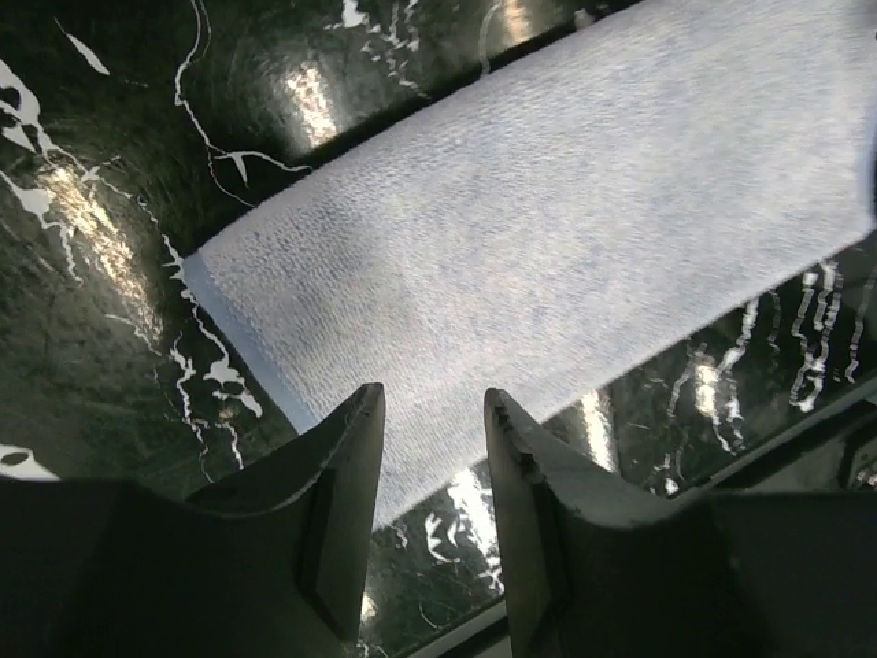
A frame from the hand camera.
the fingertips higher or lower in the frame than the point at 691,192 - lower
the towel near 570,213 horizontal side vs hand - right
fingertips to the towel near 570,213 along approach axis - 66 mm
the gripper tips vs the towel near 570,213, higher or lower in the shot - lower
